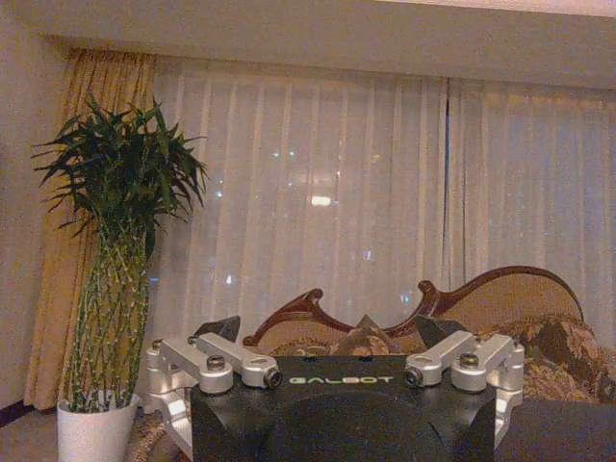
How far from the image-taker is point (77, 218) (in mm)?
2403

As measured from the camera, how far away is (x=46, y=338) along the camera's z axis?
231.7 cm

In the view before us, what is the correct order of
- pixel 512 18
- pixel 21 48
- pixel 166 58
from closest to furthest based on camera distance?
pixel 512 18 < pixel 21 48 < pixel 166 58

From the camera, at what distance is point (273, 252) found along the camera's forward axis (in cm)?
257.9

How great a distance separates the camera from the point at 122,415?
1727 mm

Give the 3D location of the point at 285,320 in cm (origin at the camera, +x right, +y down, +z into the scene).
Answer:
(-12.1, 42.9, 192.6)

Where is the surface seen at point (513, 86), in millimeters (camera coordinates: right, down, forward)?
(1496, -1101, 2764)

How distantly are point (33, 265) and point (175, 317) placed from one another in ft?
3.036

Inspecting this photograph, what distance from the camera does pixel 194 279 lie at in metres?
2.550

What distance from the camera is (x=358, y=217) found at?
8.563 ft

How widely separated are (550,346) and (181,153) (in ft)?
6.296

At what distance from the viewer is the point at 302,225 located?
2.598m

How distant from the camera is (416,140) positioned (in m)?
2.669

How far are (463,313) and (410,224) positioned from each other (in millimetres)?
841

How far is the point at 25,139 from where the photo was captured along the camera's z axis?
2237 millimetres

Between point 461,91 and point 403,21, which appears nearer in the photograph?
point 403,21

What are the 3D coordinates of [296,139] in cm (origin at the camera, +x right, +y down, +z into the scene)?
(-8.6, -67.7, 265.0)

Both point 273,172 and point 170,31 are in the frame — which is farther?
point 273,172

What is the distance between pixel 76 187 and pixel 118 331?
2.425 feet

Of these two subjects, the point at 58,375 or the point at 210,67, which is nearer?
the point at 58,375

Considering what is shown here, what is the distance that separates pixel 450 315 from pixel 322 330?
65.8 cm

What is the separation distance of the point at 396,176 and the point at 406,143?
24.9 centimetres

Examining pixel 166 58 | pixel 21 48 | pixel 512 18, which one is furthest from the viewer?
pixel 166 58
